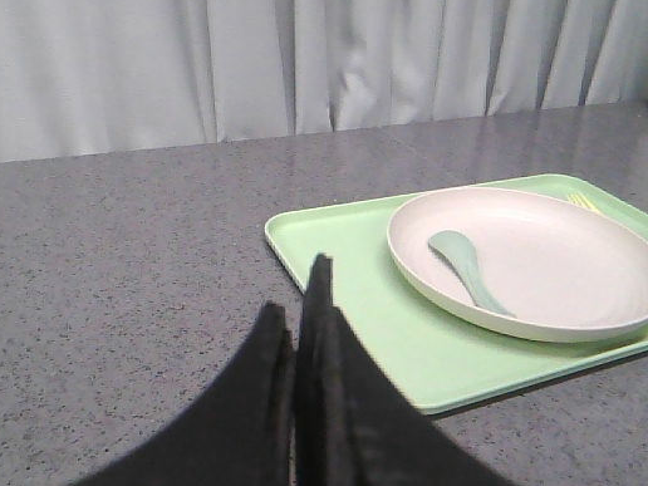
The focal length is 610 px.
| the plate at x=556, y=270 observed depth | 54.4 centimetres |
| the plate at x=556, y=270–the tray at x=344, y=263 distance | 18.4 centimetres |
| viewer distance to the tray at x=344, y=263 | 54.1 centimetres |
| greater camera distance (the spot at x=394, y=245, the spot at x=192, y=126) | the spot at x=192, y=126 |
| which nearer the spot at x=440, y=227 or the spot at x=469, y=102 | the spot at x=440, y=227 |
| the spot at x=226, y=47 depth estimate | 72.6 centimetres |
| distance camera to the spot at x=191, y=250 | 55.1 centimetres |
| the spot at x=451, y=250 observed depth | 53.9 centimetres |
